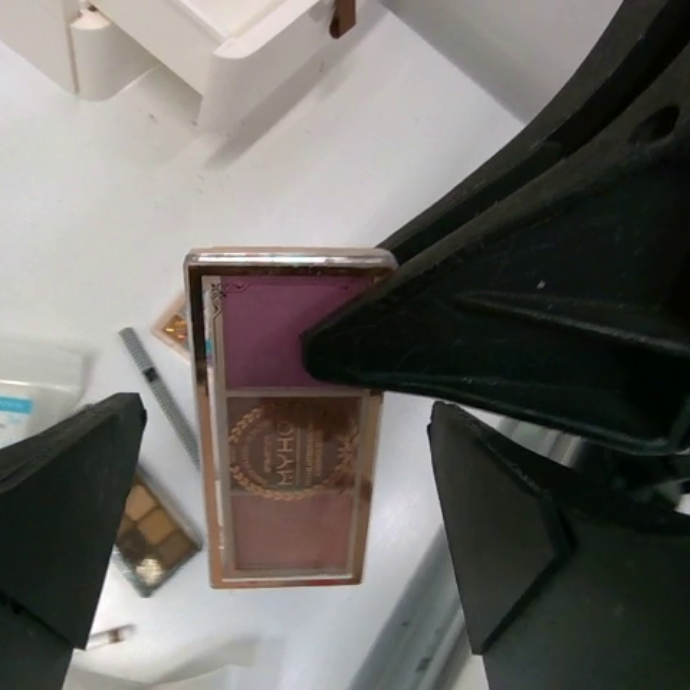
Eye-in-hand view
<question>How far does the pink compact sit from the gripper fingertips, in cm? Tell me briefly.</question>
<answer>Looks like 0.8 centimeters.</answer>
